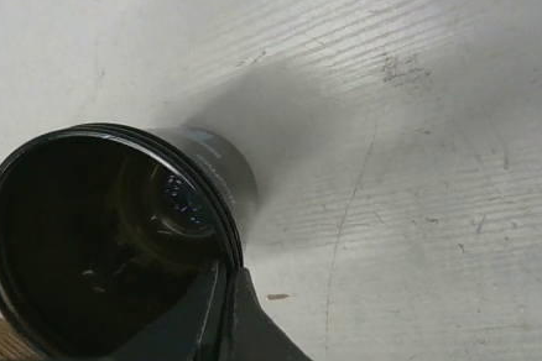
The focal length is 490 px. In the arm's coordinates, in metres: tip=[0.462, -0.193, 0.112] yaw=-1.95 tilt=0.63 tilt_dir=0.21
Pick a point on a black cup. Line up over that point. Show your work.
Black cup: pixel (104, 216)
Spot straight below the gripper: (310, 187)
Gap right in the picture ≈ -0.074 m
Gap up in the picture ≈ -0.006 m
Picture right, in the arm's axes = (cos(yaw), sin(yaw)) = (cos(-1.95), sin(-1.95)) = (-0.370, -0.929)
Picture up, in the arm's axes = (-sin(yaw), cos(yaw)) = (0.929, -0.370)
Move = gap right × picture right + gap up × picture up = -0.074 × (-0.370, -0.929) + (-0.006) × (0.929, -0.370) = (0.022, 0.071) m
Target = tip + move = (0.462, -0.193) + (0.022, 0.071) = (0.484, -0.122) m
Distance to move = √(0.022² + 0.071²) = 0.074 m
Lined up to begin with (within 0.02 m)? 0.074 ≥ 0.02, so no
